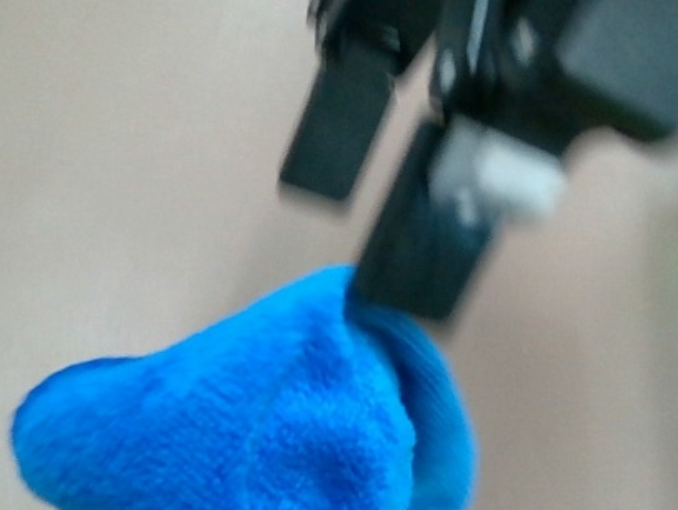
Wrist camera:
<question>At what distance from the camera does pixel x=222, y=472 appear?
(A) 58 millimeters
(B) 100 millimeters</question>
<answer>B</answer>
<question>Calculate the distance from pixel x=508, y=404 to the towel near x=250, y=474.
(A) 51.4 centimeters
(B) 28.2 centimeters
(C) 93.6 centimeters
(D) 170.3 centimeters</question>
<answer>A</answer>
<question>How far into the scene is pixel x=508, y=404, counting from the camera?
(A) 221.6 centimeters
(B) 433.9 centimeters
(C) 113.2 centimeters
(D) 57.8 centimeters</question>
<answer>D</answer>
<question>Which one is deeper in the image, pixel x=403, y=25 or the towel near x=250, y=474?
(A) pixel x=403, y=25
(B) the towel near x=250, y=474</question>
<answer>A</answer>
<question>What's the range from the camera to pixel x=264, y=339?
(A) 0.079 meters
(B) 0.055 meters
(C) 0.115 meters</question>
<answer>C</answer>
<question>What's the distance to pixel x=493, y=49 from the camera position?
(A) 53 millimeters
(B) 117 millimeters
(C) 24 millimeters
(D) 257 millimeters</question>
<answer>B</answer>
